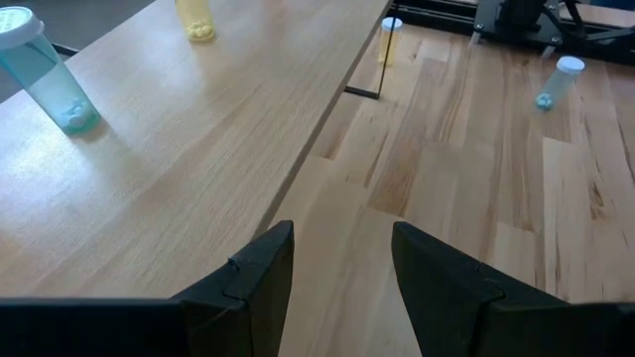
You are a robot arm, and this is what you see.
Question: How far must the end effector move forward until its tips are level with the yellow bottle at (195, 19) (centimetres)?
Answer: approximately 17.2 centimetres

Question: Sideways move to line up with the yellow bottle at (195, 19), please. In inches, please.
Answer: left 4.1 inches

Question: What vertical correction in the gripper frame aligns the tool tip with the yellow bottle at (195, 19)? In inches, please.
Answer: up 3.5 inches

